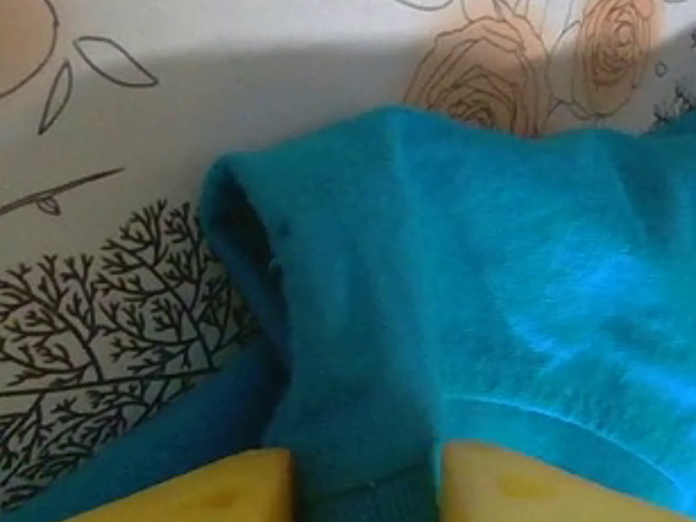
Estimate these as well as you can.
* **depth order the spot at pixel (134, 96) vs the spot at pixel (658, 144) - farther:** the spot at pixel (658, 144)
* **estimated depth of the spot at pixel (134, 514):** 3 inches
* **Distance (the spot at pixel (427, 221), the spot at pixel (658, 144)):** 2 inches
